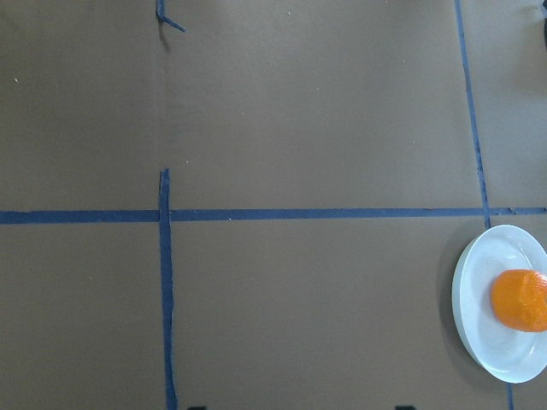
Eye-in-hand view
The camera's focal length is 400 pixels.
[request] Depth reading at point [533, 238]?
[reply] 20.1 inches
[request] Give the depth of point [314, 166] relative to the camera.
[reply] 15.8 inches
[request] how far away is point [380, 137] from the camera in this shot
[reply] 17.5 inches
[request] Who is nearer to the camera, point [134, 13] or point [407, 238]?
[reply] point [134, 13]
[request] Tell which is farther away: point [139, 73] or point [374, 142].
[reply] point [374, 142]
